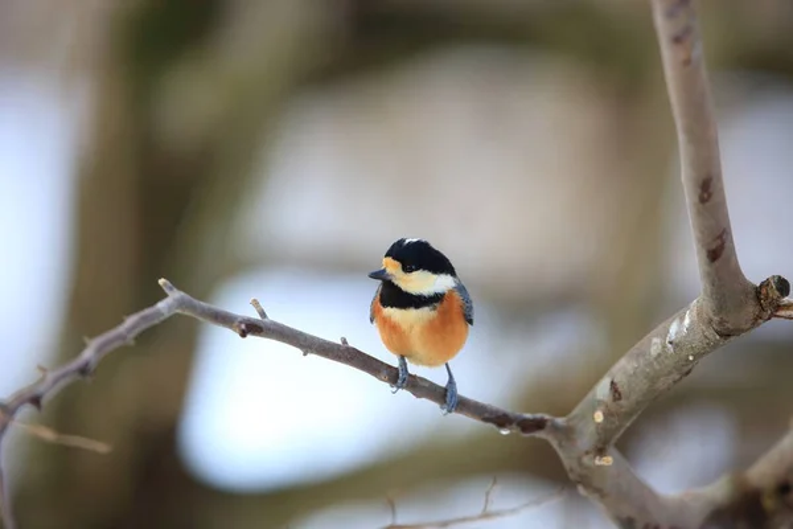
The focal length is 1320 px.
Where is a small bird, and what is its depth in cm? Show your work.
Location: (420, 310)
Endpoints: (405, 238), (447, 413)
Span in the image = √((447 - 405)² + (413 - 238)²) = 180 px
True span ≈ 11.0 cm
Distance = focal length × true span / span in the image = 1320 × 11.0 / 180 = 80.7 cm
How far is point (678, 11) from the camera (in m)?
0.52
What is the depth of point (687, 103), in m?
0.54
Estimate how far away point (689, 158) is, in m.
0.56
